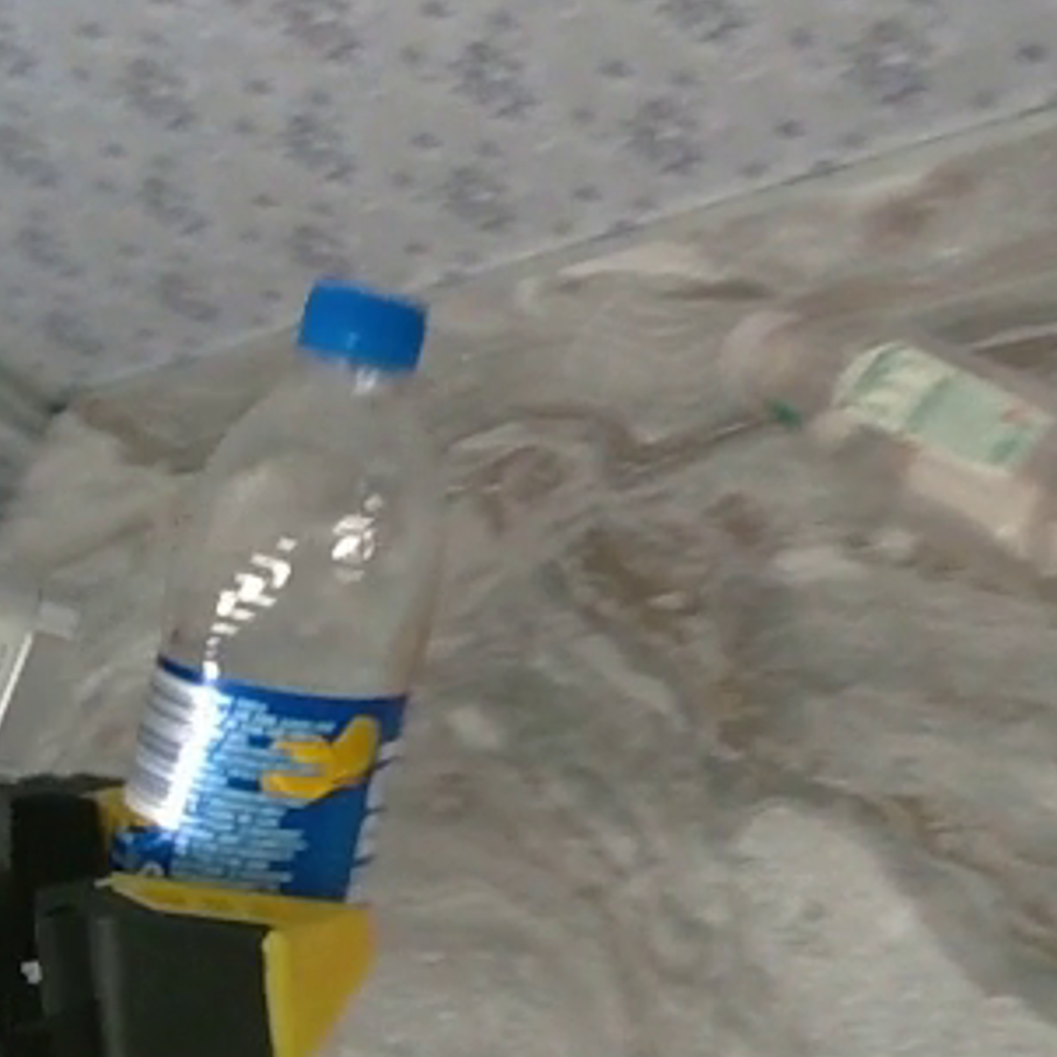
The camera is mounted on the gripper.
Tell me how far into the scene the blue label sits, measured from the camera. [cm]
30.9 centimetres.

Grasp planning: width of the blue label, in cm?
5.8 centimetres.

Does the blue-capped bottle measure less than 14 centimetres from side to side? Answer yes or no.
Yes.

Can you estimate how long the blue-capped bottle is, in cm?
14.0 centimetres.

Estimate depth: the blue-capped bottle. [cm]
31.0 centimetres.

